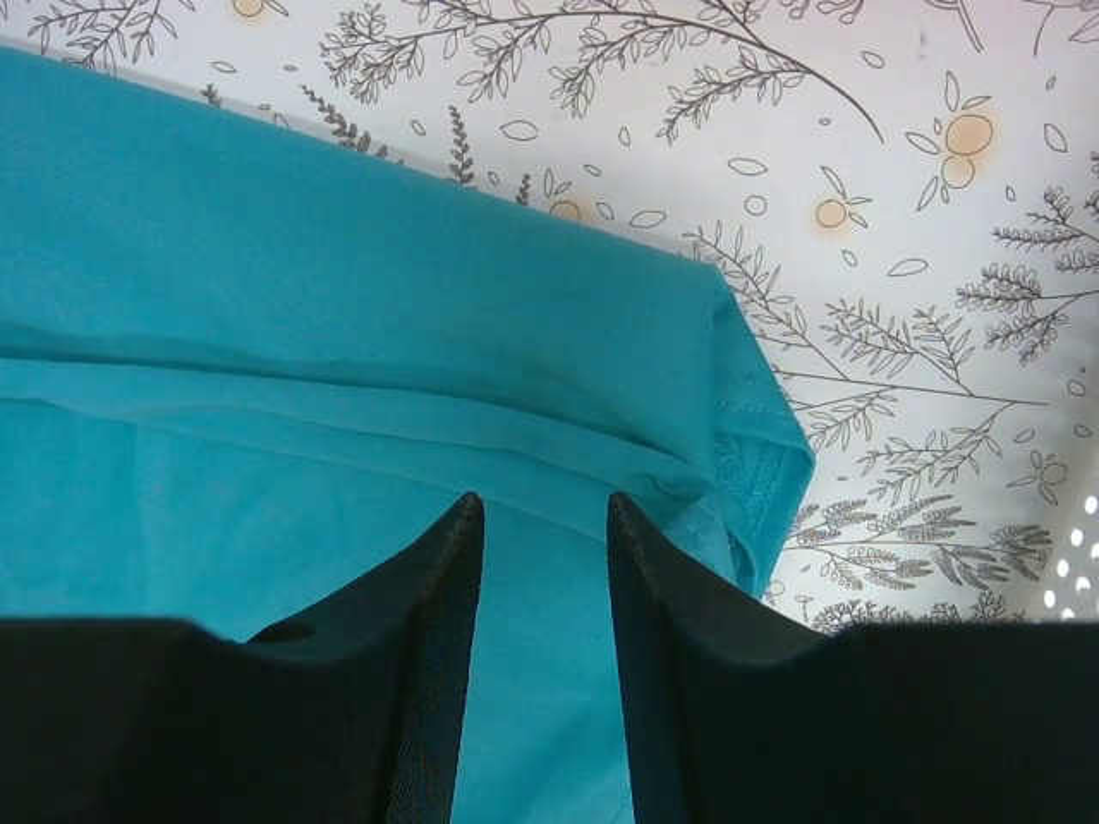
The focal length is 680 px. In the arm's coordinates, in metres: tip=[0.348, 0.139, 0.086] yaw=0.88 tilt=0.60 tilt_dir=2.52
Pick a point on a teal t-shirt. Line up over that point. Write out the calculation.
Teal t-shirt: at (258, 344)
Going straight down, the gripper lands at: (555, 428)
Error right in the image ≈ -0.093 m
Error up in the image ≈ 0.024 m
Image right, in the arm's axes = (cos(yaw), sin(yaw)) = (cos(0.88), sin(0.88)) = (0.637, 0.771)
Image up, in the arm's axes = (-sin(yaw), cos(yaw)) = (-0.771, 0.637)
Move = error right × image right + error up × image up = -0.093 × (0.637, 0.771) + 0.024 × (-0.771, 0.637) = (-0.078, -0.056) m
New position = tip + move = (0.348, 0.139) + (-0.078, -0.056) = (0.270, 0.083) m
Length of the move = √((-0.078)² + (-0.056)²) = 0.096 m
Lined up before the move (within 0.02 m)? 0.096 ≥ 0.02, so no
